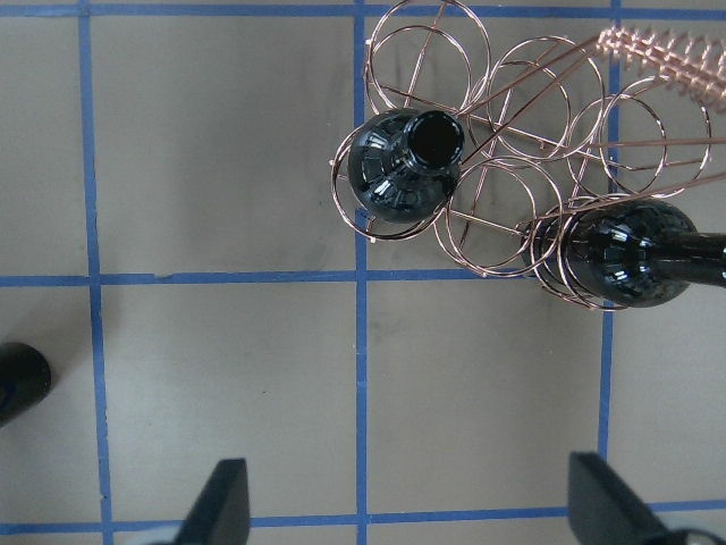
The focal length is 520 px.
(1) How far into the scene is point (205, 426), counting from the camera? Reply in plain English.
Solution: The distance between the lens and point (205, 426) is 497 mm.
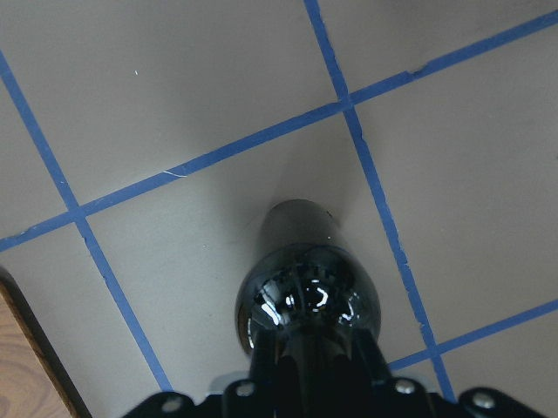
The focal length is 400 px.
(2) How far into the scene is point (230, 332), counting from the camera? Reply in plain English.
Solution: The distance between the lens and point (230, 332) is 365 mm.
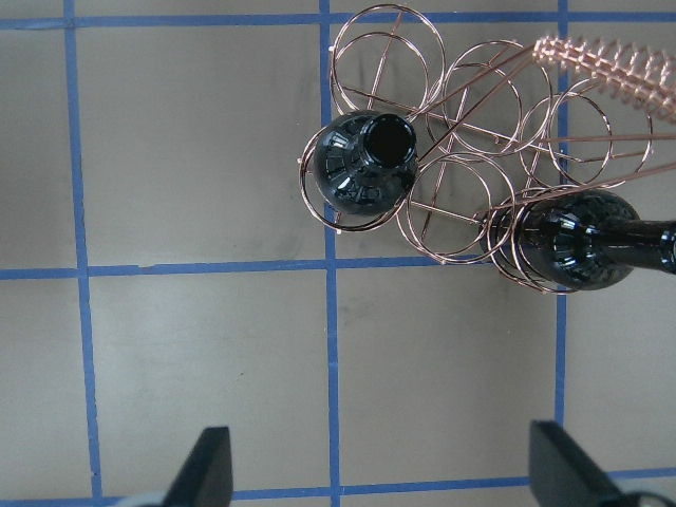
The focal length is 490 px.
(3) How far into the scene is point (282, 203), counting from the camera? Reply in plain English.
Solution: The distance between the lens and point (282, 203) is 483 mm.
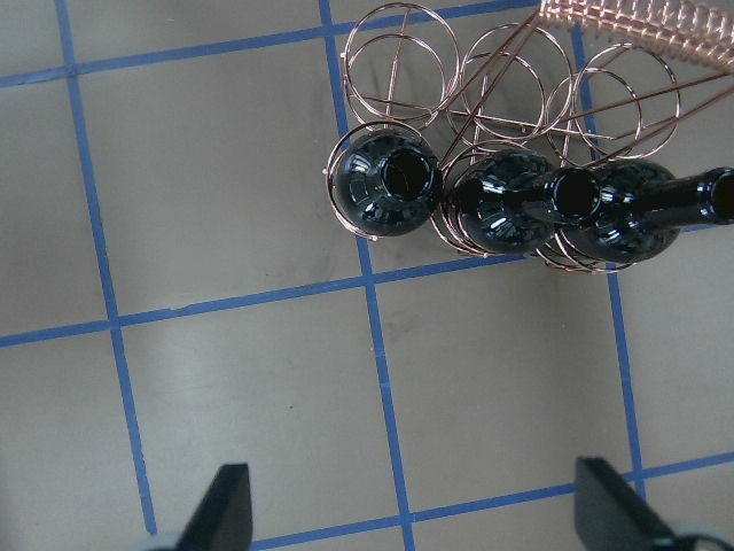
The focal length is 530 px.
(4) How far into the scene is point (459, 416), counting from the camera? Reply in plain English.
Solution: The distance between the lens and point (459, 416) is 519 mm.
